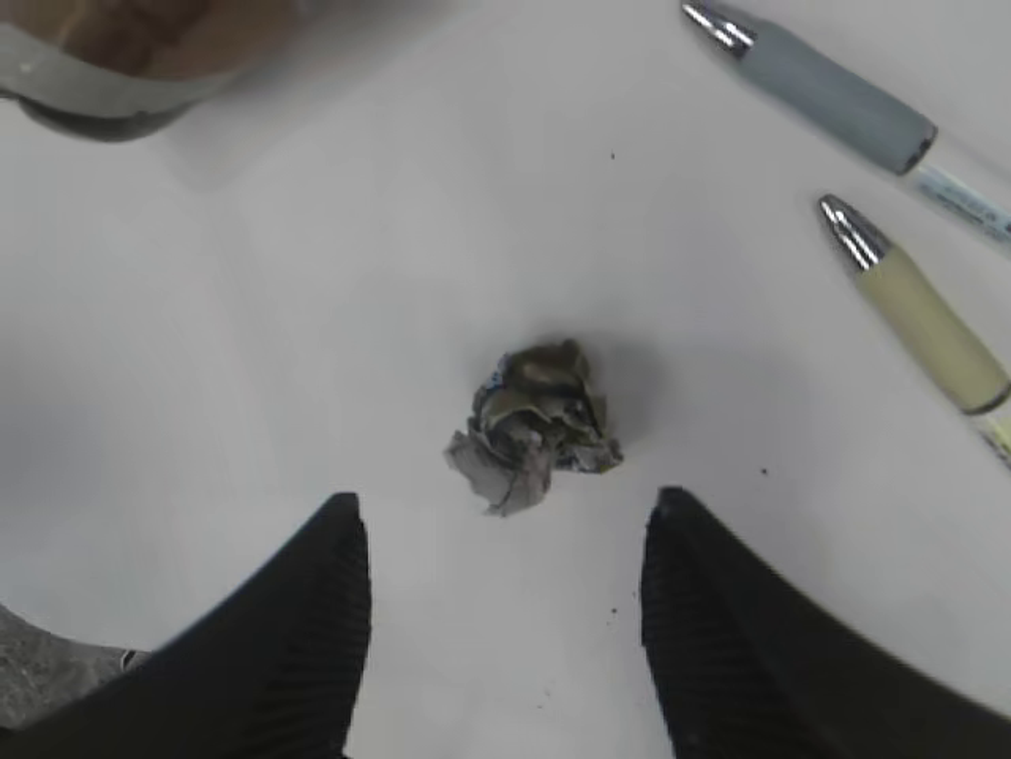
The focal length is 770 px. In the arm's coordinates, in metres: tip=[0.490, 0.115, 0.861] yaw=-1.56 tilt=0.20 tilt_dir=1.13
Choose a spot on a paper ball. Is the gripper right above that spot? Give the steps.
Paper ball: pixel (536, 427)
Going straight down, the gripper lands at: (534, 400)
Error right in the picture ≈ 0.000 m
Error up in the picture ≈ -0.005 m
Picture right, in the arm's axes = (cos(yaw), sin(yaw)) = (cos(-1.56), sin(-1.56)) = (0.011, -1.000)
Picture up, in the arm's axes = (-sin(yaw), cos(yaw)) = (1.000, 0.011)
Move = error right × picture right + error up × picture up = 0.000 × (0.011, -1.000) + (-0.005) × (1.000, 0.011) = (-0.005, 0.000) m
New position = tip + move = (0.490, 0.115) + (-0.005, 0.000) = (0.485, 0.115) m
Length of the move = √((-0.005)² + 0.000²) = 0.005 m
Lined up (within 0.02 m)? 0.005 < 0.02, so yes
